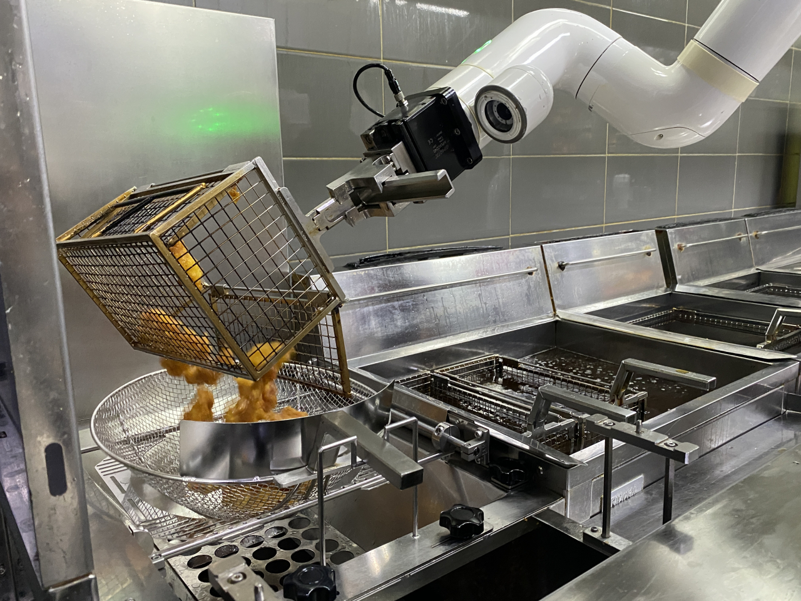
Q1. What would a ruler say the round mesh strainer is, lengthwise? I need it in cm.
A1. 37.9

